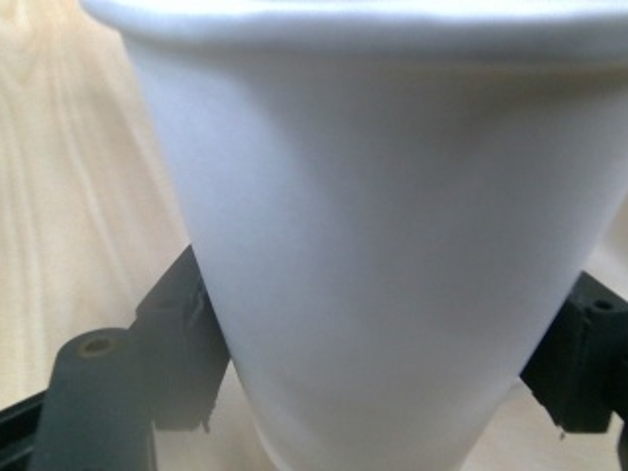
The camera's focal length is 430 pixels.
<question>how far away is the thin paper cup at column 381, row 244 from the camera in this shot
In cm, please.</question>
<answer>4.6 centimetres</answer>
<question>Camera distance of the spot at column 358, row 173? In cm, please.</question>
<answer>4.1 centimetres</answer>
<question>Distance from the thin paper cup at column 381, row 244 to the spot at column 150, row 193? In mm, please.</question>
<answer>153 millimetres</answer>
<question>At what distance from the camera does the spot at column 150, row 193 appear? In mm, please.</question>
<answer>178 millimetres</answer>
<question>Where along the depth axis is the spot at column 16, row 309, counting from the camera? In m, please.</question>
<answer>0.139 metres</answer>
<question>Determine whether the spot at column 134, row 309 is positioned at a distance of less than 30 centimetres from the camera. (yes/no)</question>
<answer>Yes</answer>
